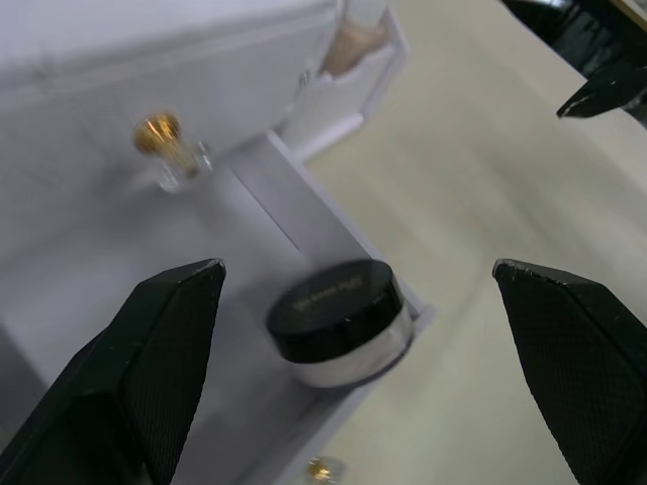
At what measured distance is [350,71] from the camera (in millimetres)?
249

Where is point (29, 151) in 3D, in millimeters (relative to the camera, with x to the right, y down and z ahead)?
(-73, -23, 98)

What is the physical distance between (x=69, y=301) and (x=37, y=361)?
2.6 cm

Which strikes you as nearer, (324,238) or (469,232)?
(324,238)

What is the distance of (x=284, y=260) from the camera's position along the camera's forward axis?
21.9 cm

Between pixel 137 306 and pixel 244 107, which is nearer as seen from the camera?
pixel 137 306

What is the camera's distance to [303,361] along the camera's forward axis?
147 millimetres

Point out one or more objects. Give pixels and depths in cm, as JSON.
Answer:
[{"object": "black-lidded compact", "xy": [343, 320], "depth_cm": 14.0}]

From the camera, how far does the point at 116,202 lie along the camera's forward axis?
0.135 meters

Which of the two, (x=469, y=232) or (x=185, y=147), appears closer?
(x=185, y=147)

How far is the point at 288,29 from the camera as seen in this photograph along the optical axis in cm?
14.4

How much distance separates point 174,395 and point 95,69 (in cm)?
8.5

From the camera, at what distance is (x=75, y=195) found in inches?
4.70

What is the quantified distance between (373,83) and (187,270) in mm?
235

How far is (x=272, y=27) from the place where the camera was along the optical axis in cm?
14.0

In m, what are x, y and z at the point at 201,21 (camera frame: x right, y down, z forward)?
(-0.039, -0.071, 0.128)

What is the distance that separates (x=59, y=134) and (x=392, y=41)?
0.236 meters

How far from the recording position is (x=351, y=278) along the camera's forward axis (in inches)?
6.62
